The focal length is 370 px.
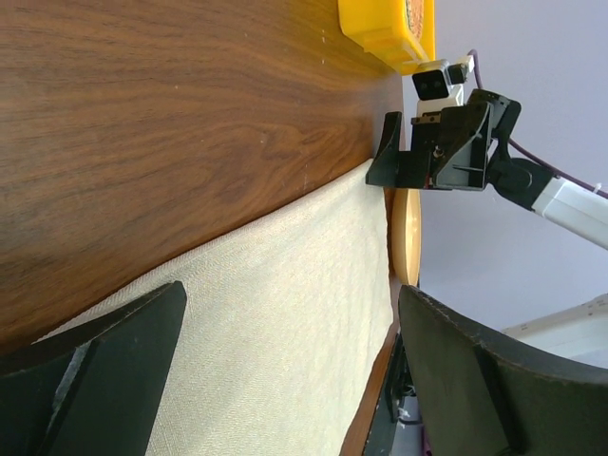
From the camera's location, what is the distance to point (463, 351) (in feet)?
0.286

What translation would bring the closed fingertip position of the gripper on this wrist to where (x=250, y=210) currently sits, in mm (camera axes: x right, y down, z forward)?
(-25, -36, 60)

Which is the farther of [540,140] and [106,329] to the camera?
[540,140]

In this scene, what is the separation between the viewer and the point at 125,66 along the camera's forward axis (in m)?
0.131

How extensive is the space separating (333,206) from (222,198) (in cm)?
16.0

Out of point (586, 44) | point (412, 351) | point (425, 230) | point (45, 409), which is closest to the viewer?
point (45, 409)

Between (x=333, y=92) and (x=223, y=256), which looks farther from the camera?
(x=333, y=92)

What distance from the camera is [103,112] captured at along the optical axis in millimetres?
124

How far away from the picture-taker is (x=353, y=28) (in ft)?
1.129

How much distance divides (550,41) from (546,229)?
350 mm

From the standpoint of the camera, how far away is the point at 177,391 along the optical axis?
153 mm

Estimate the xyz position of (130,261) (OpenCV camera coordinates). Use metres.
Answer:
(-0.065, 0.011, 0.134)

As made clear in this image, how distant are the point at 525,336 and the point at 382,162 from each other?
34.5cm

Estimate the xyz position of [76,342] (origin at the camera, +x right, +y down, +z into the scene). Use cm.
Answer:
(-5.4, 2.6, 8.5)

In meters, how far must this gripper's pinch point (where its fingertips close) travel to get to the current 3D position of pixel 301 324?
0.127

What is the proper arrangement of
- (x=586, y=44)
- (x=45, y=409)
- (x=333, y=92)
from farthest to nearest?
(x=586, y=44)
(x=333, y=92)
(x=45, y=409)

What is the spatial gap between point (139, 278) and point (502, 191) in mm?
486

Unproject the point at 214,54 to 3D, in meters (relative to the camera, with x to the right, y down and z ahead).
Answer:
(-0.046, -0.085, 0.177)

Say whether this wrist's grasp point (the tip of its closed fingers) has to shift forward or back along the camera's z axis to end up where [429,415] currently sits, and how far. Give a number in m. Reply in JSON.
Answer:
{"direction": "back", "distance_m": 0.038}

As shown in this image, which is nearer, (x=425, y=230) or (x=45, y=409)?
(x=45, y=409)

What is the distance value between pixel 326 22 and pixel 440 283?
0.698m

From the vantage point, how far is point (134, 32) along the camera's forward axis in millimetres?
135

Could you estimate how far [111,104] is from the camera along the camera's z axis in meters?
0.126

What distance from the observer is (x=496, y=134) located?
1.620 ft

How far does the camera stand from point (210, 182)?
0.577 feet

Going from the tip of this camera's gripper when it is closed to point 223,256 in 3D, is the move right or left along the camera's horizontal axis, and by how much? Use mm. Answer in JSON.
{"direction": "left", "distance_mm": 34}

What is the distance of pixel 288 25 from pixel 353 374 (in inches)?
13.10
